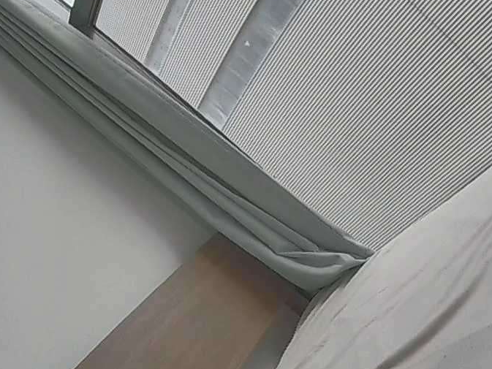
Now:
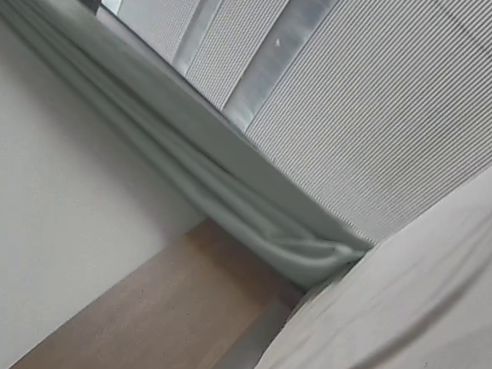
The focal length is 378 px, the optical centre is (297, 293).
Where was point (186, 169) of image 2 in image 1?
[195, 189]
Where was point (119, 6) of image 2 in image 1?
[113, 29]
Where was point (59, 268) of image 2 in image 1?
[86, 291]
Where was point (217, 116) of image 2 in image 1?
[217, 135]
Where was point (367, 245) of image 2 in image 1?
[366, 252]
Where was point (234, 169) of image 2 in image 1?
[241, 188]
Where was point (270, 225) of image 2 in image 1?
[277, 238]
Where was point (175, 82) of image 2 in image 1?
[177, 105]
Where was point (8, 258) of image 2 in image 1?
[36, 285]
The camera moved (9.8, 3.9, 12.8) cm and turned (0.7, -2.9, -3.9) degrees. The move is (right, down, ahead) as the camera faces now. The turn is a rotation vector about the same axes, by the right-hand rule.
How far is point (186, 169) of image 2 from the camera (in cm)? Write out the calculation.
Match in image 1: (195, 189)
Lens distortion: too large to triangulate
Estimated depth ~ 124.3 cm
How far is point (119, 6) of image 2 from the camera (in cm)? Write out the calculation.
Match in image 1: (113, 29)
Lens distortion: too large to triangulate
Estimated depth ~ 122.0 cm
